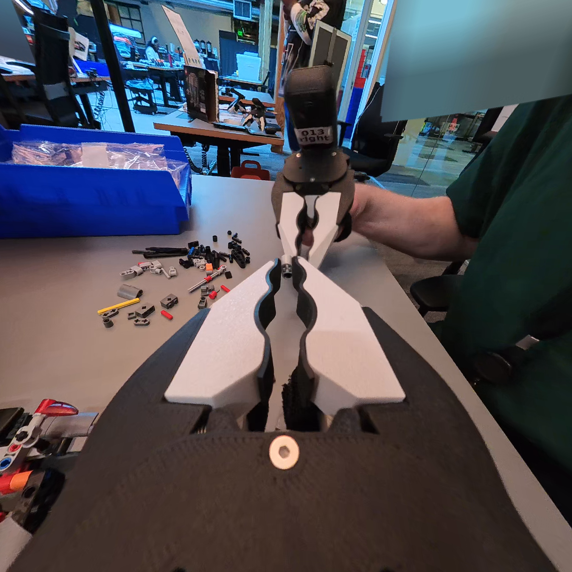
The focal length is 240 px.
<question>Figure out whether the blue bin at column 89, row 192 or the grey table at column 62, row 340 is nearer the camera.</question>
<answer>The grey table.</answer>
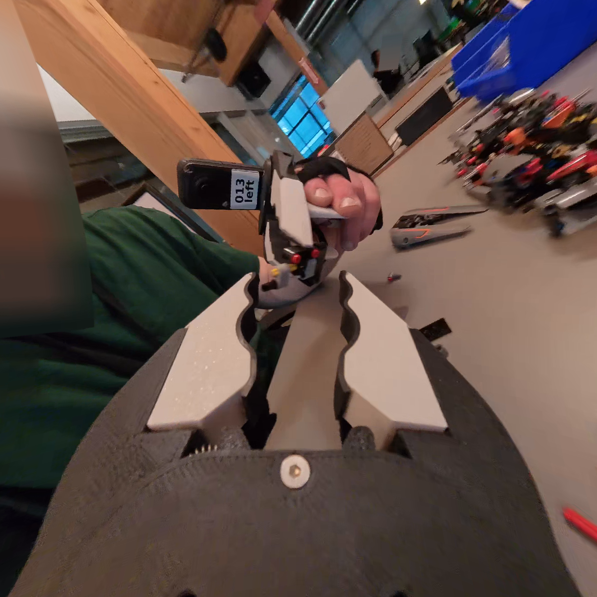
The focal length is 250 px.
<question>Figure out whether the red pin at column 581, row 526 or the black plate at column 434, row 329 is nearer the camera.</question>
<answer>The red pin.</answer>
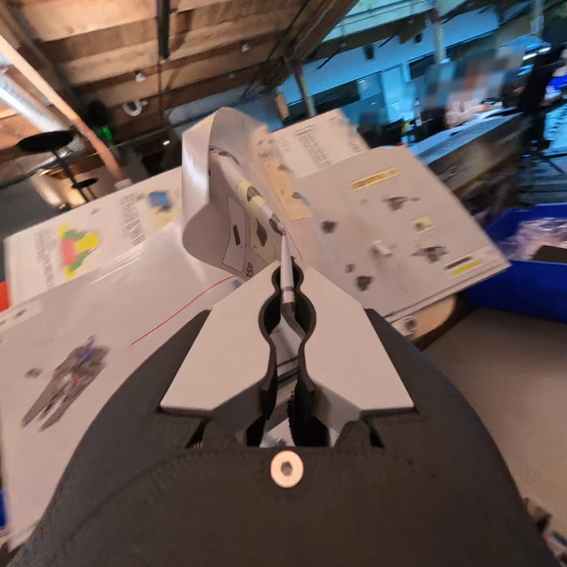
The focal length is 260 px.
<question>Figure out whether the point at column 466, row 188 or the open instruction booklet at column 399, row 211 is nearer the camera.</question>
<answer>The open instruction booklet at column 399, row 211.</answer>
